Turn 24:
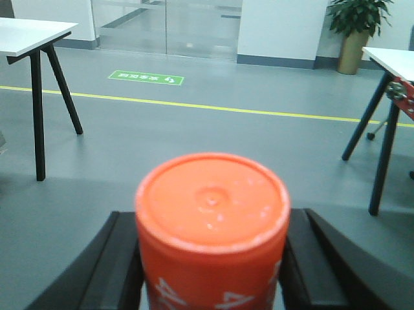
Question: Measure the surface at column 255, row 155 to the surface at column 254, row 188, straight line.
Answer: The distance is about 7 feet.

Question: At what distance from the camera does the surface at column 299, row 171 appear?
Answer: 7 feet or so.

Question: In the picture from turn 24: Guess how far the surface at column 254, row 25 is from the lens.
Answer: Approximately 13 feet.

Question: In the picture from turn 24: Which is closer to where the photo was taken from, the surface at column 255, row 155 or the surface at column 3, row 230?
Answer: Pretty sure it's the surface at column 3, row 230.

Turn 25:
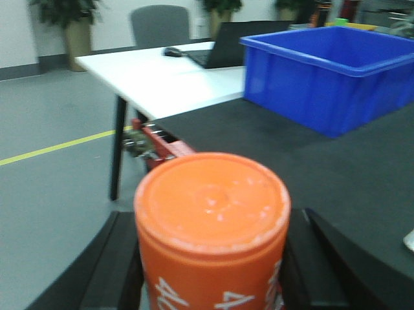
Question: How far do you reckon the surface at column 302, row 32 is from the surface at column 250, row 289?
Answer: ~3 feet

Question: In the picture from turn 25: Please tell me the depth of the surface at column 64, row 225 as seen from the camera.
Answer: That's 6 feet.

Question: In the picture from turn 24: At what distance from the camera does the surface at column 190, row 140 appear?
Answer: It's roughly 7 feet from the lens.

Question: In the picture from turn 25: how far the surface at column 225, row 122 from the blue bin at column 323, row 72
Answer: Just about 1 foot.

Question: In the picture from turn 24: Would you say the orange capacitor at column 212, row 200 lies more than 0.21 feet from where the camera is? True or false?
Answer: True

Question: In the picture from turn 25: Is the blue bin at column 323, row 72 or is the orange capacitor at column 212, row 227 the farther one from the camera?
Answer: It would be the blue bin.

